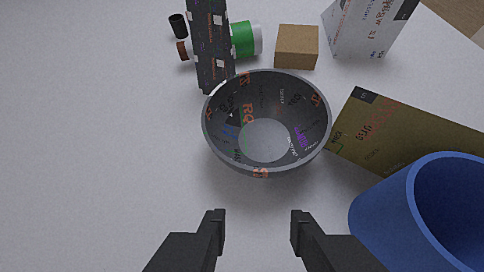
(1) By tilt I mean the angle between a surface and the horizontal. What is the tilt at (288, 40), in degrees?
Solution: around 0°
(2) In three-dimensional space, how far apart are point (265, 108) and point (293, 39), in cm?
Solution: around 15 centimetres
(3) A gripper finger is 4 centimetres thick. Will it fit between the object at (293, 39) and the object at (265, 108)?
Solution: yes
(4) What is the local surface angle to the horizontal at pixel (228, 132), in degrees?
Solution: around 43°
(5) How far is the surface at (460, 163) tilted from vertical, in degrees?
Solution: around 0°
